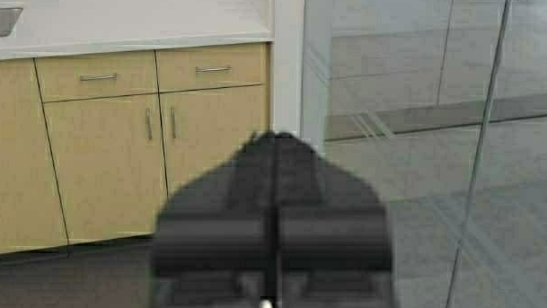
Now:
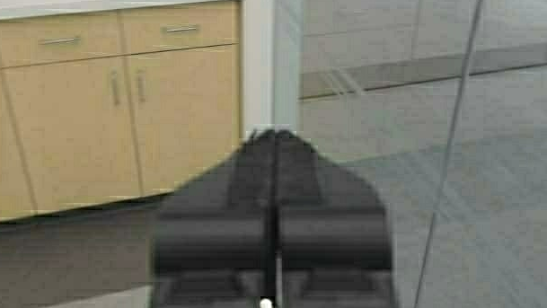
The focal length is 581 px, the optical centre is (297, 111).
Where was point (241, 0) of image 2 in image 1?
[270, 43]
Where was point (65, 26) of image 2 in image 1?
[104, 64]
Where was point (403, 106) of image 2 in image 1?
[432, 149]
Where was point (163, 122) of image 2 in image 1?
[194, 159]
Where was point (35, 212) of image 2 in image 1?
[66, 242]
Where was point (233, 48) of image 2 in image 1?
[263, 88]
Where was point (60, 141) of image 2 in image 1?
[94, 175]
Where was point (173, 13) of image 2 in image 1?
[207, 53]
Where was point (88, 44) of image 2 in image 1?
[125, 82]
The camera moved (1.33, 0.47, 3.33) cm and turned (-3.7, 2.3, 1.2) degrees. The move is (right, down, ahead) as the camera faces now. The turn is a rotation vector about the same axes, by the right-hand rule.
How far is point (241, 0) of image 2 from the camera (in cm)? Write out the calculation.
Same point in image 1: (270, 43)
Lens distortion: small
Corrected for the turn = (270, 43) rotated by (3.7, -2.3, -1.2) degrees = (244, 5)
Shift in y = 5 - 0 = 5 px, too small to triangulate
Estimated depth ≈ 162.6 cm
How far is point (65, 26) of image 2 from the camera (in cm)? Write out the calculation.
Same point in image 1: (104, 64)
Lens distortion: small
Corrected for the turn = (104, 64) rotated by (3.7, -2.3, -1.2) degrees = (75, 29)
Shift in x = 75 - 65 = 10 px
Pixels from centre = 75 - 297 = -222 px
Depth = (focal length · move right - pixels from centre · move ahead) / shift = (581 · 1.33 - (-222) · 3.33) / 10 = (772.73 - (-739.26)) / 10 = 1511.99 / 10 = 151.2 cm
